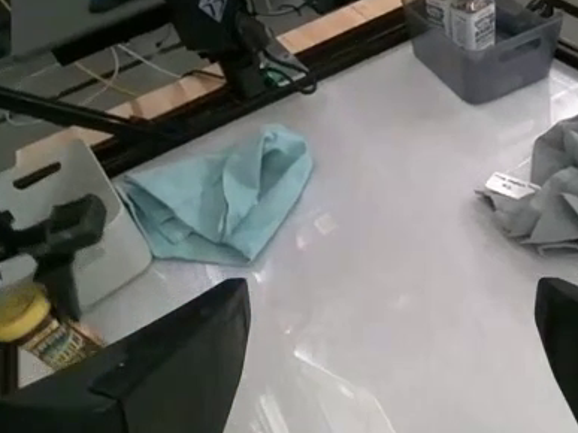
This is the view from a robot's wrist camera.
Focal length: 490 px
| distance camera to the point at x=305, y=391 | 40.8 cm |
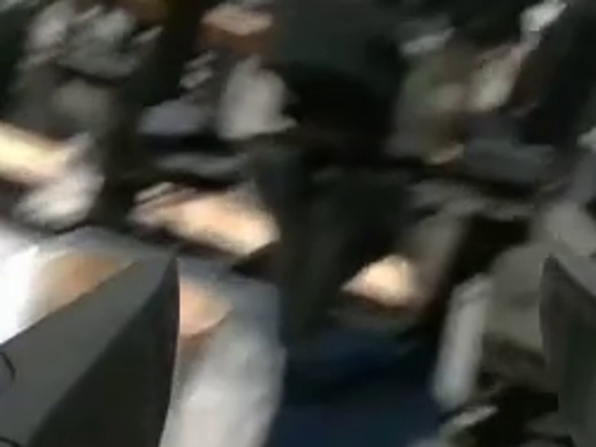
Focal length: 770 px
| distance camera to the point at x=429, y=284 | 81.4 cm |
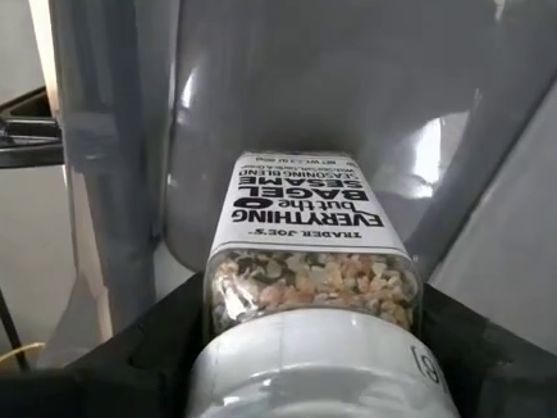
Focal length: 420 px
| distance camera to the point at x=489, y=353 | 6.4 cm |
